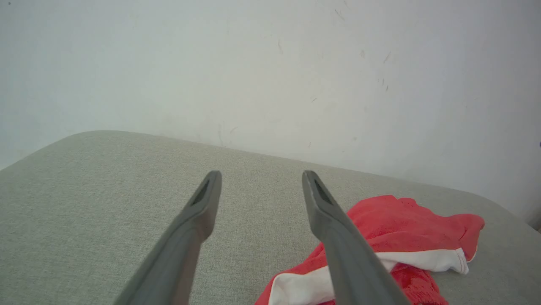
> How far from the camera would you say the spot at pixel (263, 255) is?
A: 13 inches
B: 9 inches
B
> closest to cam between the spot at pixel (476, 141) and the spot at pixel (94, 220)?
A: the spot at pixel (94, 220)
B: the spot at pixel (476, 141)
A
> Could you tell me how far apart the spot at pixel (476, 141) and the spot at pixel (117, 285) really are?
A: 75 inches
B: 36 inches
B
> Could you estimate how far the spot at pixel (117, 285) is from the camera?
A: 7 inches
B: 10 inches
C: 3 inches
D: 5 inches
A
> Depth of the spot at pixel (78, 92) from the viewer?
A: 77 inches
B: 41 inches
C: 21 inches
C
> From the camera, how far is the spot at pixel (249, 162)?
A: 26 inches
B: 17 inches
B
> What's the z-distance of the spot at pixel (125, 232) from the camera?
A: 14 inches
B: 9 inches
B
